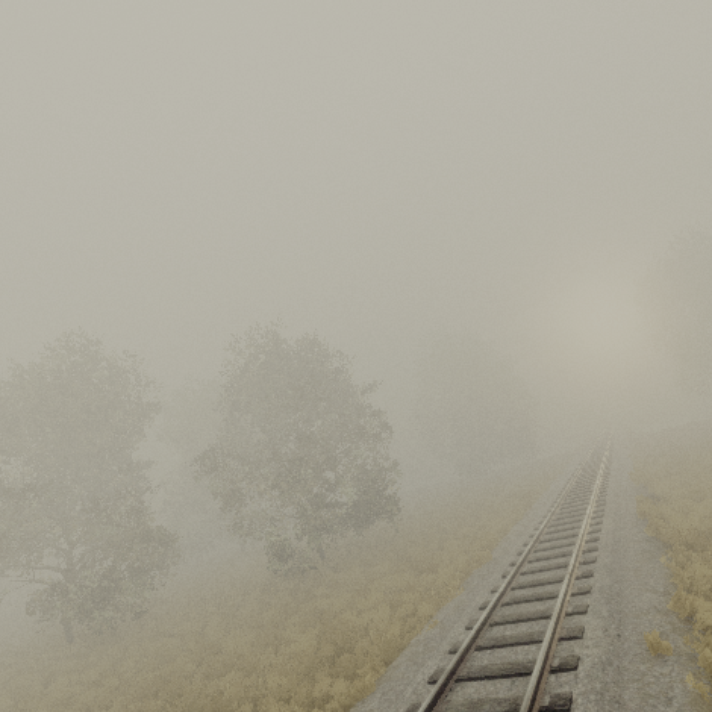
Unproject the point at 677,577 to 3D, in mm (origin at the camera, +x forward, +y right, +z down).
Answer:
(10028, 6908, 4733)

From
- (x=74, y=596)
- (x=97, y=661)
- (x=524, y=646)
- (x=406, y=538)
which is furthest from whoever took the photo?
(x=406, y=538)

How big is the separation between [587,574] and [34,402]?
23176 mm

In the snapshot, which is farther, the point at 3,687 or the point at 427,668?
the point at 3,687

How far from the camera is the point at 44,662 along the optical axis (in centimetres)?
2240

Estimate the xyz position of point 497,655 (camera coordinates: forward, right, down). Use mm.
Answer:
(8657, 2533, 5213)

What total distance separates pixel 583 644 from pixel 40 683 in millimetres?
19307

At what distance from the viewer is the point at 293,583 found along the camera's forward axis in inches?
875

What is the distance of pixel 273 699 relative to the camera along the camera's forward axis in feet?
33.9

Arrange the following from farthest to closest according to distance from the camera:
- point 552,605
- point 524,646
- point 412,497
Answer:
point 412,497 → point 552,605 → point 524,646

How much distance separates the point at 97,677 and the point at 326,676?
9807mm

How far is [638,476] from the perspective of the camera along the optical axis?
2173 centimetres

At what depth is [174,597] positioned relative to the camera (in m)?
28.6

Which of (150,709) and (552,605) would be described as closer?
(552,605)

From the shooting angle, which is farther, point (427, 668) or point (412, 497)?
point (412, 497)

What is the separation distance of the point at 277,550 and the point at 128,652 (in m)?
6.41

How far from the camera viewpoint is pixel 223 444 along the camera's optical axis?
2791cm

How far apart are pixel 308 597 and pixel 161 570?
12564mm

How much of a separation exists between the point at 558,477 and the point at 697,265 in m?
23.9

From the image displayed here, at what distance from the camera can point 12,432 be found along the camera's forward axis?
81.2ft
